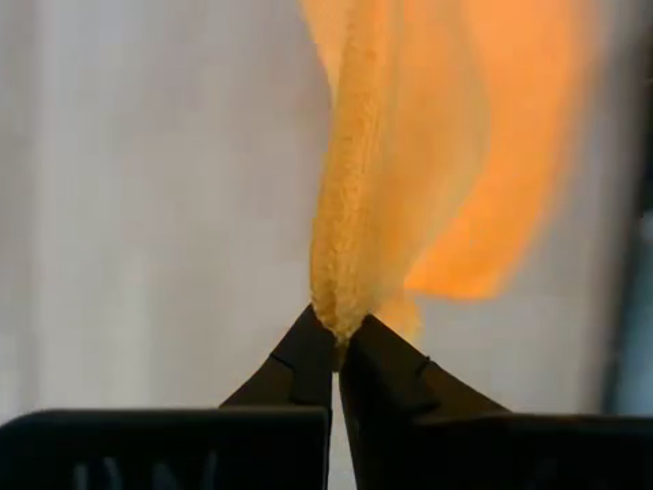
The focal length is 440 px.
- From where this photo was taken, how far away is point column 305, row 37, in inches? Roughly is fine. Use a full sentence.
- The distance between the lens and point column 305, row 37 is 14 in.
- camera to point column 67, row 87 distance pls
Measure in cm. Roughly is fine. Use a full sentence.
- Point column 67, row 87 appears at a camera distance of 35 cm.
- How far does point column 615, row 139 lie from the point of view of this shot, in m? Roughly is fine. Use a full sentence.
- The estimated depth of point column 615, row 139 from the camera is 0.36 m.
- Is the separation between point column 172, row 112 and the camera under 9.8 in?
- no
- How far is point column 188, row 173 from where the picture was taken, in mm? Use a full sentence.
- Point column 188, row 173 has a depth from the camera of 357 mm.
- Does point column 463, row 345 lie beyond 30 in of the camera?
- no
